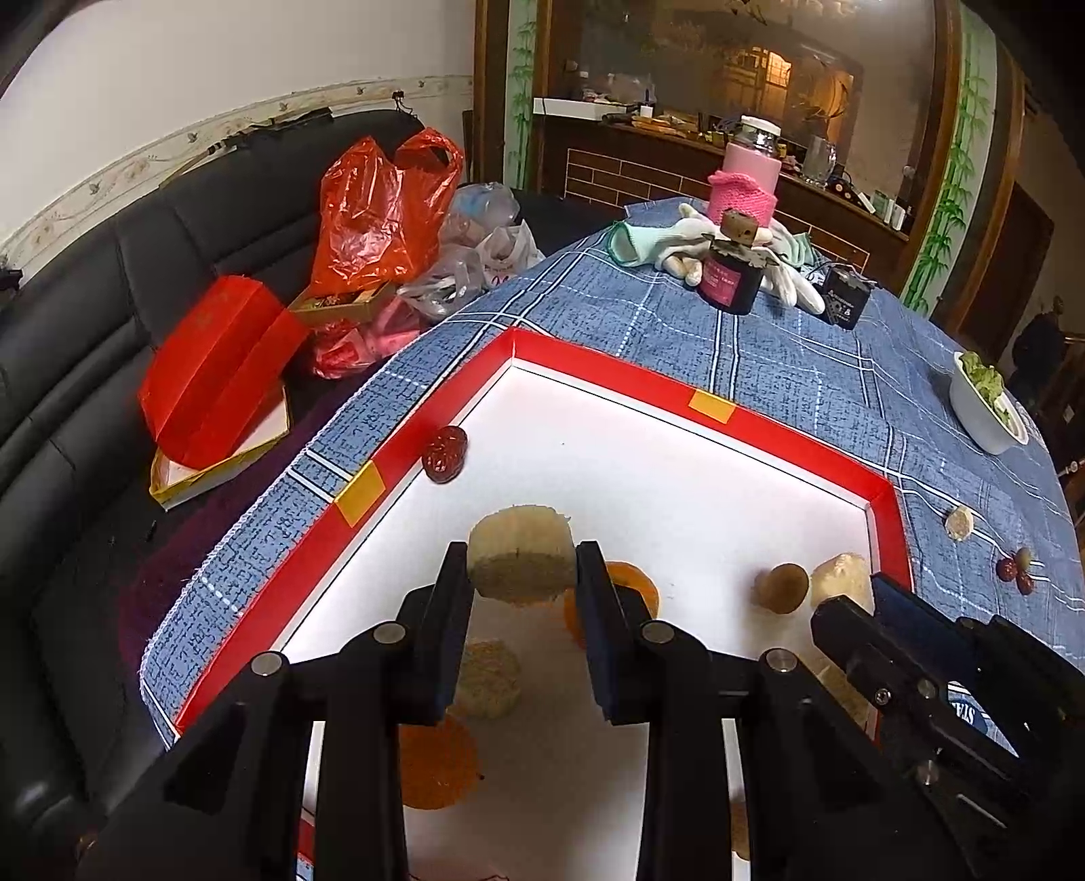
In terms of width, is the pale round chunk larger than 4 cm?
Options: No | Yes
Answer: No
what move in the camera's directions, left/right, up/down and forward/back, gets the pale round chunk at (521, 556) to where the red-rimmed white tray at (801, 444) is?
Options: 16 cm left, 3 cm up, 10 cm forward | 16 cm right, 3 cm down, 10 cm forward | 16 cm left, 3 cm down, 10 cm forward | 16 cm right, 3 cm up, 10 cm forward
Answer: 16 cm right, 3 cm up, 10 cm forward
